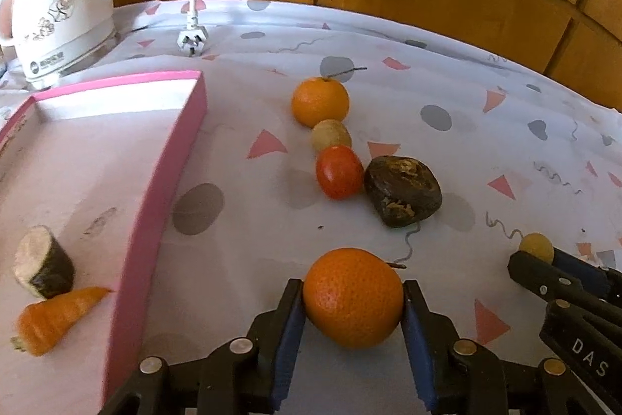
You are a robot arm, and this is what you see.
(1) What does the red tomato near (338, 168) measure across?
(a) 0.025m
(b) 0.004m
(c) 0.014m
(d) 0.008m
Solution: a
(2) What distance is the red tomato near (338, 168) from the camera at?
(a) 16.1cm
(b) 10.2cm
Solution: a
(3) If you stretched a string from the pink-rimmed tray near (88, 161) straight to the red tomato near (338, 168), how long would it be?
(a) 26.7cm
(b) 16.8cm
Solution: b
